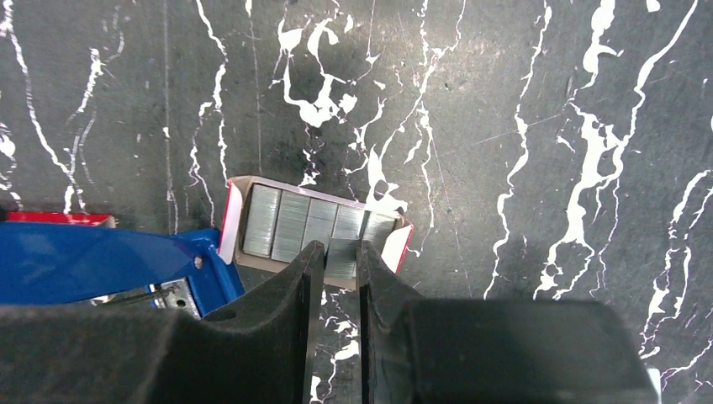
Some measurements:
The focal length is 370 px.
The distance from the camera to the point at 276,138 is 6 inches.
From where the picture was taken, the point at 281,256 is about 7 inches away.
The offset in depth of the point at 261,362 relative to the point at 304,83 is -4 inches.
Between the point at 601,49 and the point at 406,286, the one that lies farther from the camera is the point at 601,49.
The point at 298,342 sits 4 inches from the camera.
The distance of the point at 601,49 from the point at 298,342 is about 7 inches.
